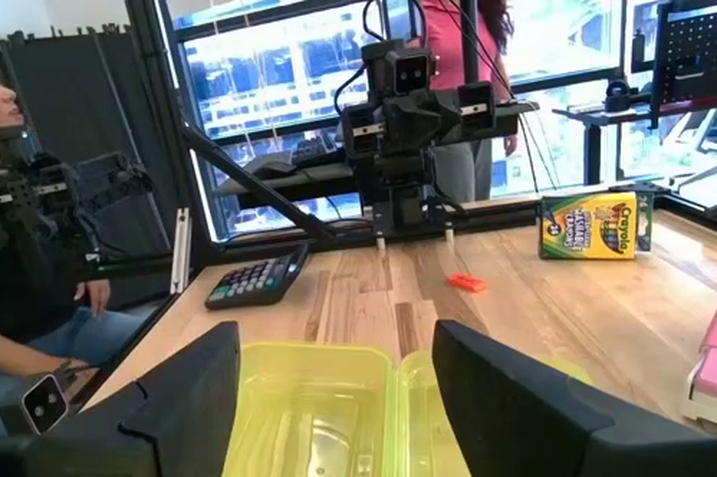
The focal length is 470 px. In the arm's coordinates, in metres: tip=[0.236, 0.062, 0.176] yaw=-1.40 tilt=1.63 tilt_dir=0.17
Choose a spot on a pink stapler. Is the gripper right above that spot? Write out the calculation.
Pink stapler: at (716, 403)
Spot straight below the gripper: below the picture
Gap right in the picture ≈ 0.230 m
Gap up in the picture ≈ 0.155 m
Picture right, in the arm's axes = (cos(yaw), sin(yaw)) = (cos(-1.40), sin(-1.40)) = (0.170, -0.985)
Picture up, in the arm's axes = (-sin(yaw), cos(yaw)) = (0.985, 0.170)
Move = gap right · picture right + gap up · picture up = 0.230 · (0.170, -0.985) + 0.155 · (0.985, 0.170) = (0.192, -0.200) m
Target = tip + move = (0.236, 0.062) + (0.192, -0.200) = (0.428, -0.138) m
Length of the move = √(0.192² + (-0.200)²) = 0.277 m
Lined up (within 0.02 m)? 0.277 ≥ 0.02, so no
